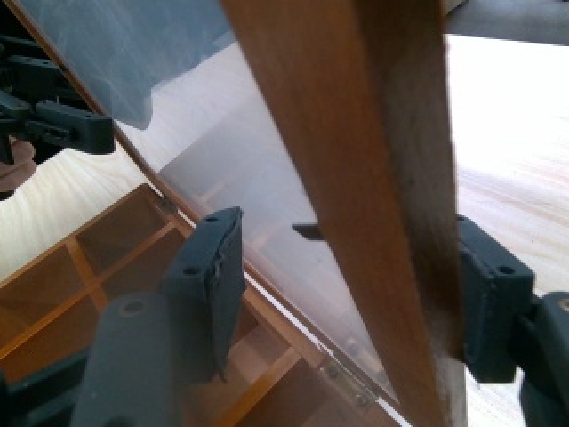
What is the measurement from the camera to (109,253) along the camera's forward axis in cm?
27.2

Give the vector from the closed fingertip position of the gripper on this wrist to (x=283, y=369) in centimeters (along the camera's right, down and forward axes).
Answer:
(-1.3, 5.8, 4.9)

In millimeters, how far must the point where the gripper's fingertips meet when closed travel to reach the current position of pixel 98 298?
170

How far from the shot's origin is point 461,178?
271 millimetres

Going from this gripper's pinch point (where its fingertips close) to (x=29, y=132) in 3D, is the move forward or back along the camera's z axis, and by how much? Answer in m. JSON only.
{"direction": "forward", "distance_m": 0.106}

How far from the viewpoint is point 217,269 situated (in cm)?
7.8

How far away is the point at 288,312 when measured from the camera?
178 millimetres

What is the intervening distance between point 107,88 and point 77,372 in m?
0.159

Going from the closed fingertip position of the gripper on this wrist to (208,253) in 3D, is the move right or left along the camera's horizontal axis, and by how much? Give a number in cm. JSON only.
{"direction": "left", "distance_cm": 2.8}

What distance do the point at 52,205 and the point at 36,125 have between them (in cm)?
24.6

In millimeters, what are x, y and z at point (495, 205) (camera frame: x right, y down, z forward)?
(137, -5, 246)

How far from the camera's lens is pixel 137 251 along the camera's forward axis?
0.803 ft

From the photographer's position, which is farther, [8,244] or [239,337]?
[8,244]

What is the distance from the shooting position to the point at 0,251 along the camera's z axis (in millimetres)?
394

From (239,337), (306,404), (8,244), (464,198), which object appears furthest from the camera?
(8,244)

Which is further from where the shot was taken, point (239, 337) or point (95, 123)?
point (239, 337)

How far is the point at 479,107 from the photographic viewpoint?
319 mm

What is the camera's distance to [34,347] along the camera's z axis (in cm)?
22.3

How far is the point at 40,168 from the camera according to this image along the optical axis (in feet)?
1.665

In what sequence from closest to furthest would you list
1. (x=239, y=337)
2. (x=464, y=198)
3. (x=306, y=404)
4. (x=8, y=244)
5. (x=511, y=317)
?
(x=511, y=317) < (x=306, y=404) < (x=239, y=337) < (x=464, y=198) < (x=8, y=244)

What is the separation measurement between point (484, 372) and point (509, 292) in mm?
18

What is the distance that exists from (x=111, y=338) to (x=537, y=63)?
40.4cm

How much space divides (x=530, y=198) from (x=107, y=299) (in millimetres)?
266

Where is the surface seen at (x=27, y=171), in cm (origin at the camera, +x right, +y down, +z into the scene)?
(-18.5, -3.0, 28.3)

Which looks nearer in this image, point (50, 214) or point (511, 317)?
point (511, 317)

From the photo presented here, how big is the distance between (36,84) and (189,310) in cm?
26.0

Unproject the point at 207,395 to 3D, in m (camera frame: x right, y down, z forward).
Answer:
(-0.043, 0.103, 0.219)
